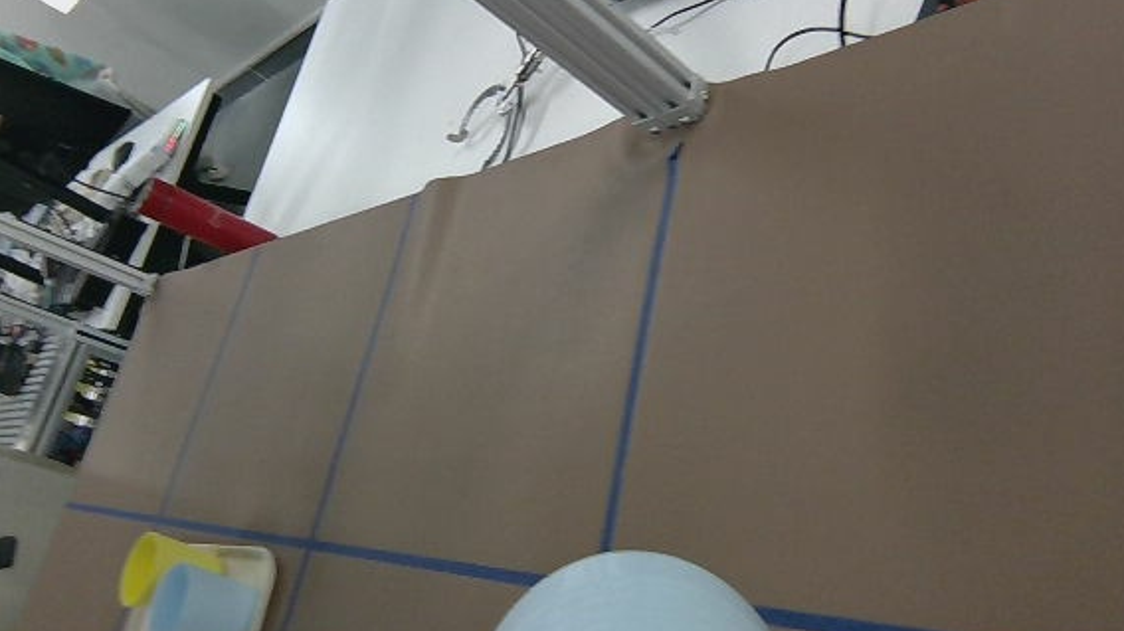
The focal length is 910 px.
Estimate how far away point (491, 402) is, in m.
0.796
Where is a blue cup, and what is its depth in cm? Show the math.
Pixel: (200, 608)
Endpoints: (151, 603), (256, 607)
Size in pixels = √((256 − 151)² + (607 − 603)²) = 105 px
True size ≈ 10.2 cm
Depth = focal length × true size / size in pixels = 910 × 10.2 / 105 = 88.4 cm
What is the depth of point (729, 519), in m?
0.577
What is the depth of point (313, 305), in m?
1.126
